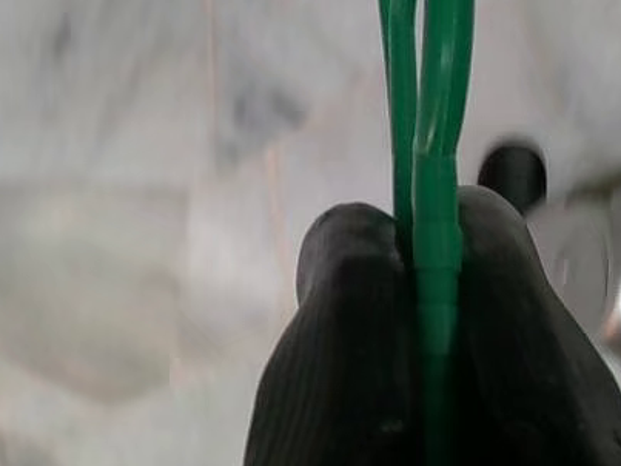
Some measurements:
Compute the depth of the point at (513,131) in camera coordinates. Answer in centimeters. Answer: Close to 61.0 cm.
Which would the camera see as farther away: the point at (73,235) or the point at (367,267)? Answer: The point at (73,235) is more distant.
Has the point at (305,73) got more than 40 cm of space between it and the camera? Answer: yes
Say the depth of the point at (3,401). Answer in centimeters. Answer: It's about 75.4 cm away.
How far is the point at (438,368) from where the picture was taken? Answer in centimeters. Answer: Estimated at 6.4 cm.
